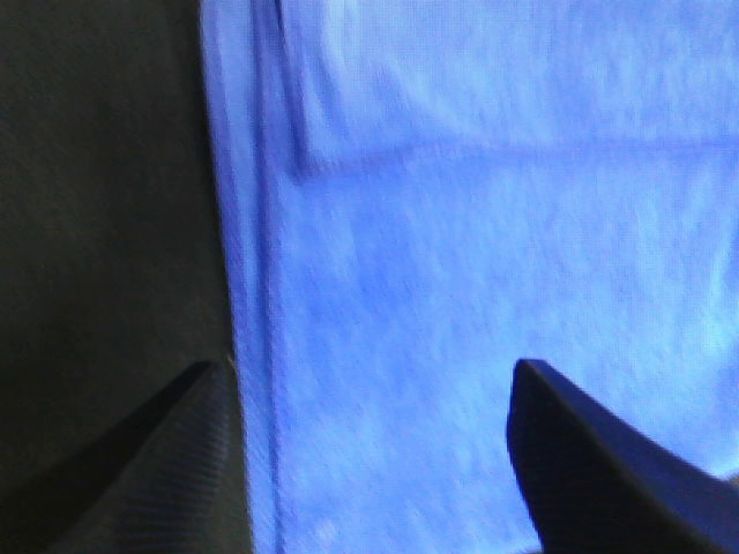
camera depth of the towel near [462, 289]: 8.1 inches
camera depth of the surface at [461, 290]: 8.0 inches
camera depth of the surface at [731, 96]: 10.2 inches
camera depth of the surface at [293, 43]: 6.9 inches
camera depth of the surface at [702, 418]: 10.4 inches
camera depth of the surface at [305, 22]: 6.9 inches
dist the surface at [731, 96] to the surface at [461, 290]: 6.5 inches
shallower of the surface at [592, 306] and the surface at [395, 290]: the surface at [395, 290]
